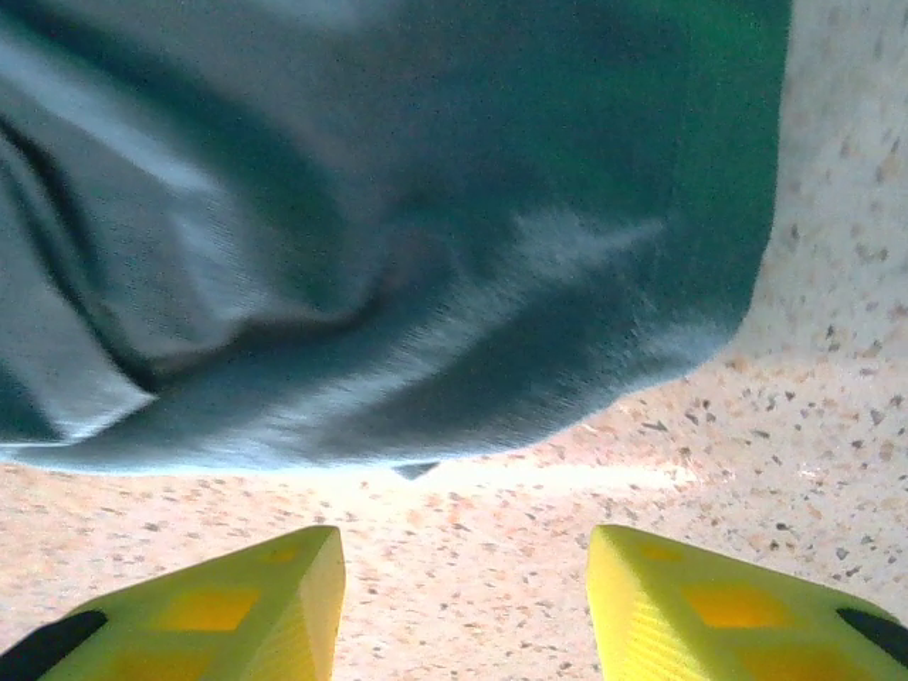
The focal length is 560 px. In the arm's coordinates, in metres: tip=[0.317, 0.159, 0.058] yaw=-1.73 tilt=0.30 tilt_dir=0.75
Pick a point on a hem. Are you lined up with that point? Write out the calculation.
Hem: pixel (457, 434)
Going straight down, the gripper lands at: (508, 434)
Offset right in the picture ≈ -0.008 m
Offset up in the picture ≈ 0.007 m
Picture right, in the arm's axes = (cos(yaw), sin(yaw)) = (cos(-1.73), sin(-1.73)) = (-0.159, -0.987)
Picture up, in the arm's axes = (-sin(yaw), cos(yaw)) = (0.987, -0.159)
Move = offset right · picture right + offset up · picture up = -0.008 · (-0.159, -0.987) + 0.007 · (0.987, -0.159) = (0.008, 0.007) m
New position = tip + move = (0.317, 0.159) + (0.008, 0.007) = (0.325, 0.166) m
Distance to move = √(0.008² + 0.007²) = 0.011 m
Lined up (within 0.02 m)? 0.011 < 0.02, so yes
